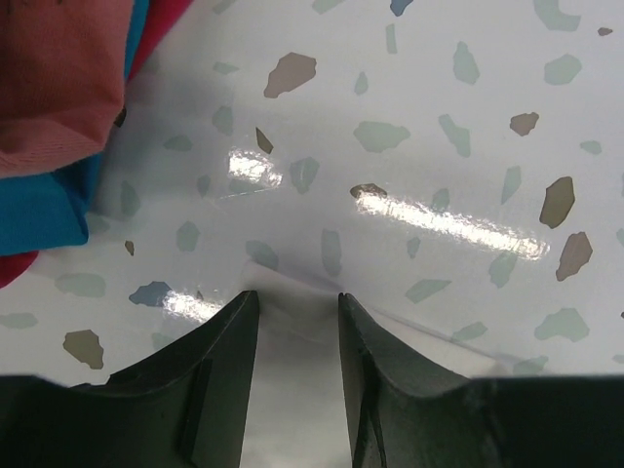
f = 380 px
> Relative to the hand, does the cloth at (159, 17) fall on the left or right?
left
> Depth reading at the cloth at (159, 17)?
135 millimetres
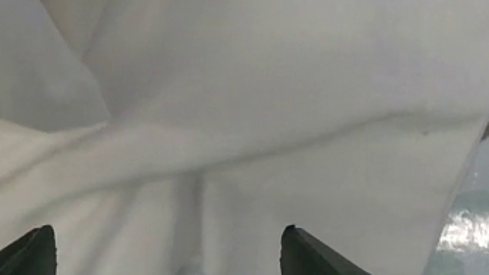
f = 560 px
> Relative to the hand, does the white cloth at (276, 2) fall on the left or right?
right
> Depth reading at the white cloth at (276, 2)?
209 millimetres
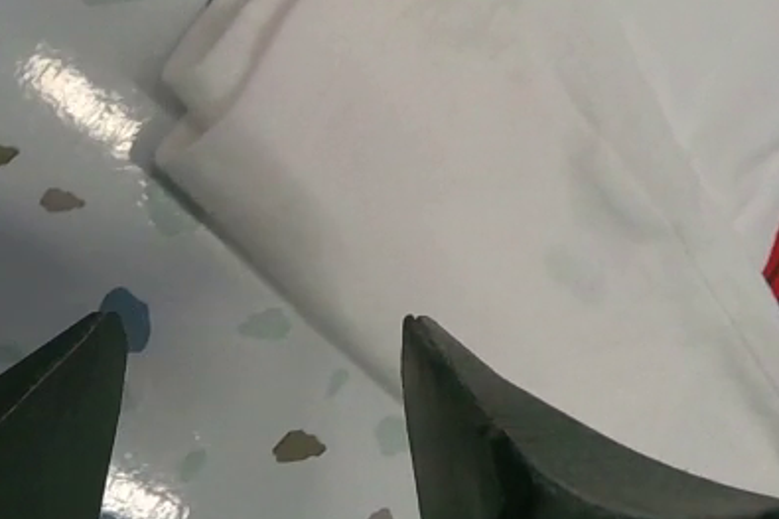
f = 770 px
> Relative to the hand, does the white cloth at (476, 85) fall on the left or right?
right
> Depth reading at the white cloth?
212 millimetres
